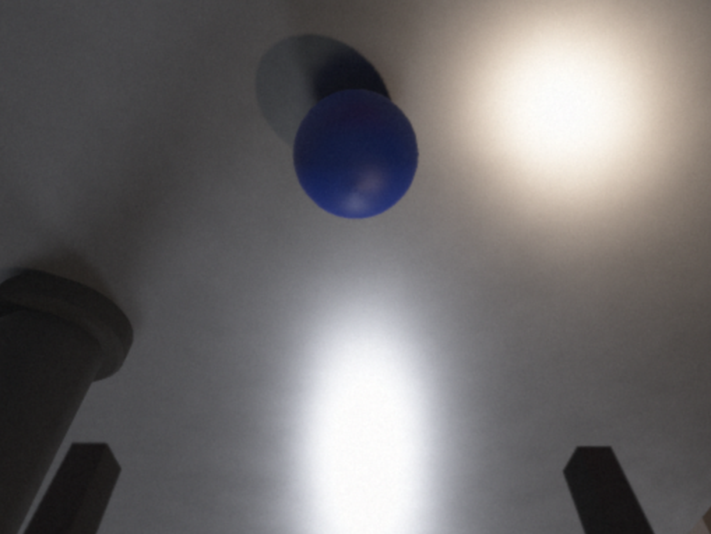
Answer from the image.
For the surface at (570, 505) versus the ball seen at (355, 154), the deeper object is the surface at (570, 505).
Relative to the camera, the surface at (581, 90) sits at a depth of 22 cm.
The surface at (678, 51) is at a depth of 20 cm.
From where the picture was taken, the surface at (106, 389) is about 38 cm away.
The surface at (653, 380) appears at a camera distance of 36 cm.
Taking depth into account, the ball seen at (355, 154) and the surface at (106, 389) are 31 cm apart.
The camera is separated from the surface at (267, 2) by 19 cm.
